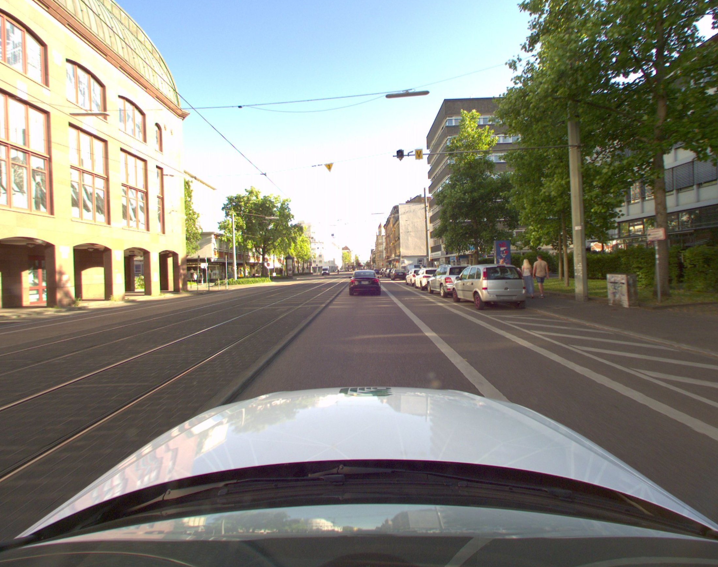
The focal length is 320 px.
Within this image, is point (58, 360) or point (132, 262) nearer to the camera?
point (58, 360)

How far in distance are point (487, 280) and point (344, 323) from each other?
533 centimetres

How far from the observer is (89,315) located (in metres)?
15.8

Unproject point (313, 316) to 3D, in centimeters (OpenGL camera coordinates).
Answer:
(-143, -104, -1016)

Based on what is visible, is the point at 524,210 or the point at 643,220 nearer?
the point at 524,210

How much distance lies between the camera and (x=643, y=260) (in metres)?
13.5

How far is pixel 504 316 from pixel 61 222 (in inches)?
880

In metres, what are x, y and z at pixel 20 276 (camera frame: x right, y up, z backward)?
(-19.11, 0.40, -17.98)

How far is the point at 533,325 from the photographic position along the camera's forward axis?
26.6ft

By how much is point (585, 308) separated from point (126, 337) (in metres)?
13.5

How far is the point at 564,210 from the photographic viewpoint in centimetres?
1531

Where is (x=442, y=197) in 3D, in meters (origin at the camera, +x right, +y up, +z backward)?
(7.20, 7.31, -26.86)

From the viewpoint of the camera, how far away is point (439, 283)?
55.3 feet

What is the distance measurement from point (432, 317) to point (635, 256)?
11009 millimetres

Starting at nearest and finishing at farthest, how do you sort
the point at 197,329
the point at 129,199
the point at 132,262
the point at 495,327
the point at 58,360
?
the point at 58,360
the point at 495,327
the point at 197,329
the point at 129,199
the point at 132,262

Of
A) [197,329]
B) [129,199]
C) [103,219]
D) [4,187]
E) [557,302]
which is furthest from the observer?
[129,199]

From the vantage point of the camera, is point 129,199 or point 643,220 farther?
point 643,220

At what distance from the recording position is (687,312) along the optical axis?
8.45 m

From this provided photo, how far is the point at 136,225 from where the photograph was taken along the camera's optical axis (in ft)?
76.4

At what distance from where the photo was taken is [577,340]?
21.2ft

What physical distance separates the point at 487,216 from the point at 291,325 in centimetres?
2232

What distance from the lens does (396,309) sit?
1170cm

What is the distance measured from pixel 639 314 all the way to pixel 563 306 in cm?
226
